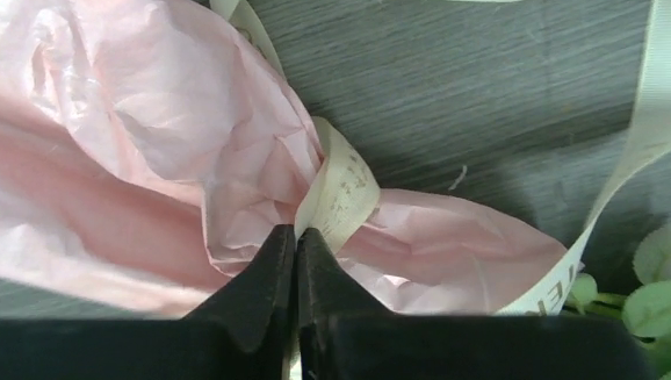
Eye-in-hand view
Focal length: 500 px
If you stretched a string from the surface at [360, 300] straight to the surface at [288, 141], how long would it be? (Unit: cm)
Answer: about 9.0 centimetres
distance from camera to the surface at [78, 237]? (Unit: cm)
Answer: about 17.4 centimetres
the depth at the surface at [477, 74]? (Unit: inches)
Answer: about 7.4 inches
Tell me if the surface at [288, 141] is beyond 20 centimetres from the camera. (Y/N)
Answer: N
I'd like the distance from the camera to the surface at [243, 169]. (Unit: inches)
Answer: about 6.5 inches
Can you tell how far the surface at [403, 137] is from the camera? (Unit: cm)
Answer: about 19.9 centimetres
